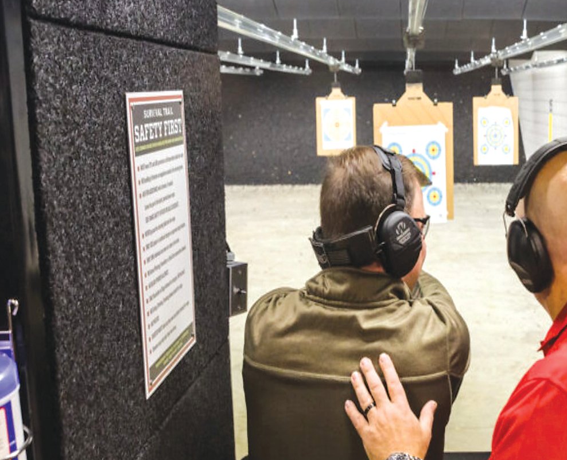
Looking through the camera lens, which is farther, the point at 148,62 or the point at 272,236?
the point at 272,236

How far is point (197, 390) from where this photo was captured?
5.58 ft

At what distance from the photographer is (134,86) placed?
1.25 metres

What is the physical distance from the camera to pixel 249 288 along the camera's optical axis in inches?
218

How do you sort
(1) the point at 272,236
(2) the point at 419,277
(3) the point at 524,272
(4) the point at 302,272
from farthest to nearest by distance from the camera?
(1) the point at 272,236, (4) the point at 302,272, (2) the point at 419,277, (3) the point at 524,272

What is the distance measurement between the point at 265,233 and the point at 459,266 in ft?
8.74

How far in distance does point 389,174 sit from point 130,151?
561mm

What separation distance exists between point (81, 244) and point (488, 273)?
5248 mm

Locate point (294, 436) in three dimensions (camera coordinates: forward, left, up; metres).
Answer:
(1.42, -0.02, -0.40)

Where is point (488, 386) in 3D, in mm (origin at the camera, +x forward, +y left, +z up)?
(3711, -1061, -812)

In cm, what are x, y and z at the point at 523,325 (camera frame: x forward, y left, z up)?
(462, -154, -61)

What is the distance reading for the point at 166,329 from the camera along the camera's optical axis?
4.62 feet

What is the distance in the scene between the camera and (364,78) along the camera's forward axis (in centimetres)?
1354

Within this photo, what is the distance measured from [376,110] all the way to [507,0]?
204 centimetres

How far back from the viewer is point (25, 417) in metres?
0.92

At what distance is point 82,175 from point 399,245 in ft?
2.10

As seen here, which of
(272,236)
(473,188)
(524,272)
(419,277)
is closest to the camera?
(524,272)

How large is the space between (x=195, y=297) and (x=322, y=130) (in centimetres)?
935

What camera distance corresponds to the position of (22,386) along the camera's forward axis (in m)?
0.92

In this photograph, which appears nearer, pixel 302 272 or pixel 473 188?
pixel 302 272

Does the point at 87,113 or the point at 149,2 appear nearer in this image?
the point at 87,113

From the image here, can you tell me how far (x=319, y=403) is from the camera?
140cm

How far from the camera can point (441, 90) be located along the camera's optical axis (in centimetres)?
1338
